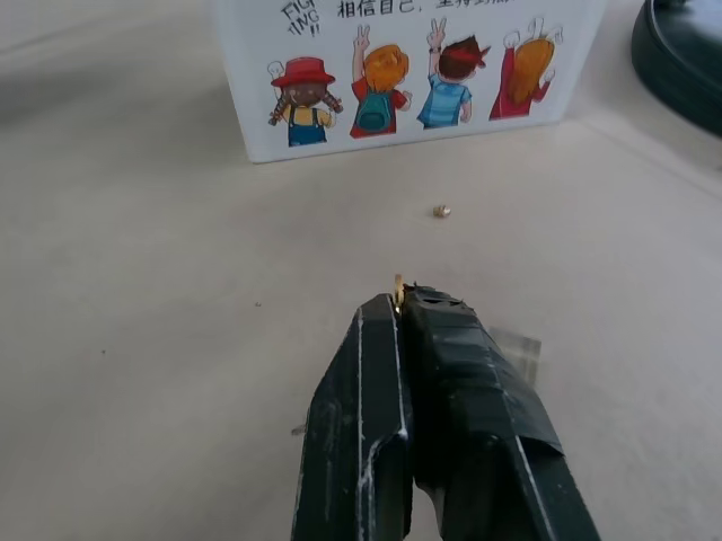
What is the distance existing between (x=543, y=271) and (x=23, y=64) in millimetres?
340

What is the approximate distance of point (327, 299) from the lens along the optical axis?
0.181 metres

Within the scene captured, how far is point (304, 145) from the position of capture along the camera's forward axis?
22.2 centimetres

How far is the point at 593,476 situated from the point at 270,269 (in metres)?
0.140

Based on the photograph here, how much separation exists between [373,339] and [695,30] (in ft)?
1.004

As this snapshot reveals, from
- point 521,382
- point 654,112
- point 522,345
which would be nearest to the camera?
point 521,382

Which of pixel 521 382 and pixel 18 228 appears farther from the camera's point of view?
pixel 18 228

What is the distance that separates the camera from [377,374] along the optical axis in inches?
2.57

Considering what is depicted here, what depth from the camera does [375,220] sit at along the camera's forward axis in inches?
8.07

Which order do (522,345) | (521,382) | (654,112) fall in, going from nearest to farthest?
(521,382) → (522,345) → (654,112)

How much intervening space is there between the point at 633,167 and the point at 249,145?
19.1cm

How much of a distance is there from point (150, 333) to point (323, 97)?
0.126m

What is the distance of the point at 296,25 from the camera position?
0.574 ft

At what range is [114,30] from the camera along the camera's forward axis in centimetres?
30.9

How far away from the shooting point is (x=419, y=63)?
0.647 ft

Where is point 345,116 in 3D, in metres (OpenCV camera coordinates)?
(-0.005, -0.073, 0.212)

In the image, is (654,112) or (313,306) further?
(654,112)

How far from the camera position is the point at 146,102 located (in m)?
0.260

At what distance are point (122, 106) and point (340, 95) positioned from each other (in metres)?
0.142

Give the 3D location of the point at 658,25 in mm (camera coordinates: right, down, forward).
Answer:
(185, -150, 268)

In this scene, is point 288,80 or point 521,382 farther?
point 288,80

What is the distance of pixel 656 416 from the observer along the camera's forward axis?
14.9cm

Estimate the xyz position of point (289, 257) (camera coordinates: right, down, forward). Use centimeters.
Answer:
(-2.9, -0.5, 19.4)
